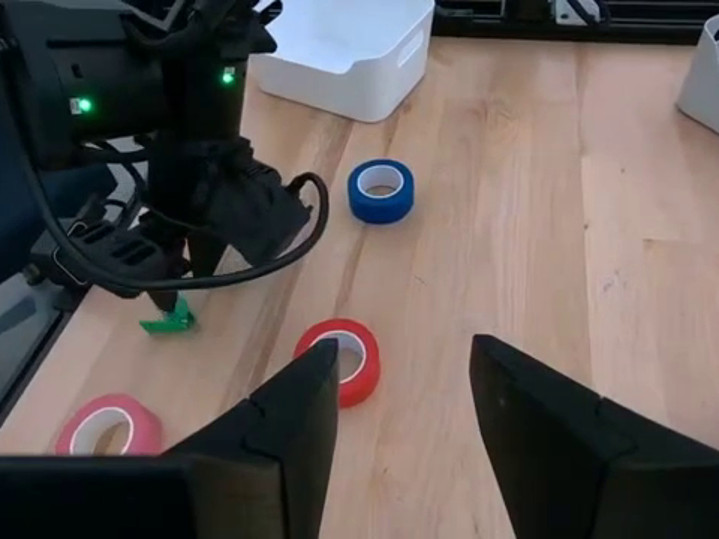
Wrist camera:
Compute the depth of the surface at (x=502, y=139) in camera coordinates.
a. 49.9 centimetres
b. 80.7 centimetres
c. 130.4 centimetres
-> a.
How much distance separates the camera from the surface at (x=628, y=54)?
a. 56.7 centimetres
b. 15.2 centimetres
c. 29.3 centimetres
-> a.
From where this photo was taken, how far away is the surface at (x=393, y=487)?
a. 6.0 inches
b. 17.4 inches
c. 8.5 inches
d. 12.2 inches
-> d.
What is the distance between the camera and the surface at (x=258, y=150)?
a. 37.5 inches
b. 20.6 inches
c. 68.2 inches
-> b.
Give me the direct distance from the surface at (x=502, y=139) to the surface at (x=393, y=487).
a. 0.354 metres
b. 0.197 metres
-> a.
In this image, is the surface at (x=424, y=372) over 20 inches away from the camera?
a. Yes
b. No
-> b.
